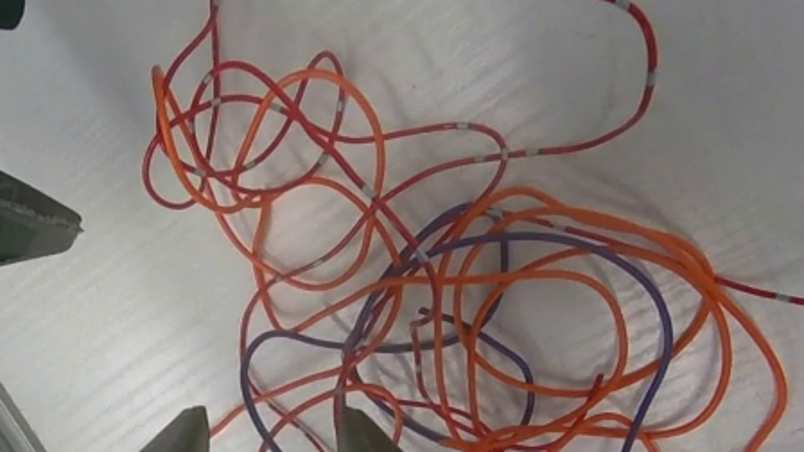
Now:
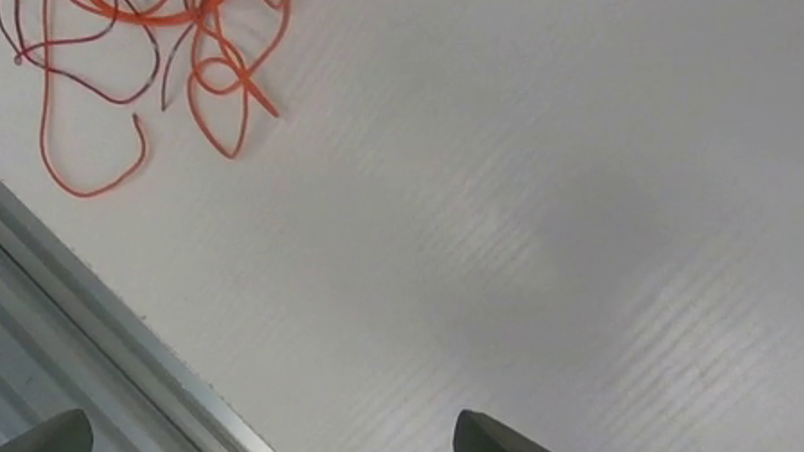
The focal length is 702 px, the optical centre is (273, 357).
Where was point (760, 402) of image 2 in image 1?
out of view
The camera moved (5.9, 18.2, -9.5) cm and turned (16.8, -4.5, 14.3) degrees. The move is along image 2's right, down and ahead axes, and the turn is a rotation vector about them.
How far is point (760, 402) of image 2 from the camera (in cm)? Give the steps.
In image 1: out of view, so can't triangulate
Depth by eye ≈ 23.2 cm
